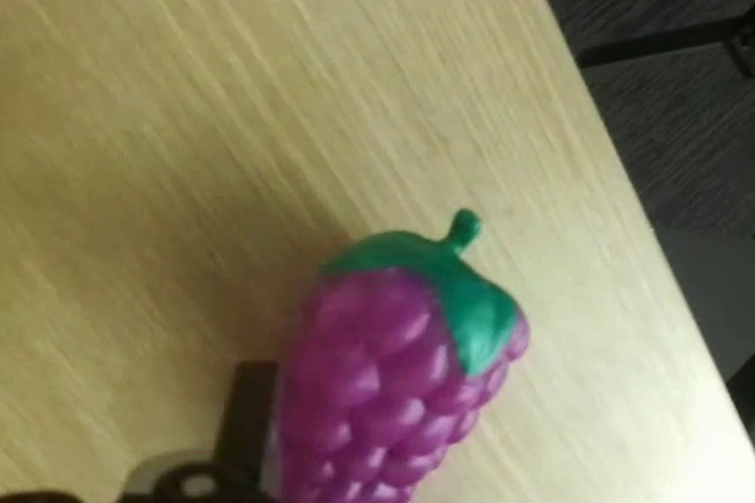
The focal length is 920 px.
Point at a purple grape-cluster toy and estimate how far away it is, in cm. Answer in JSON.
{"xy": [411, 340], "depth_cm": 18.5}
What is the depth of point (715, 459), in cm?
29.9
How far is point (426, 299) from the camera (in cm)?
18.5
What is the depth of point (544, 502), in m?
0.266
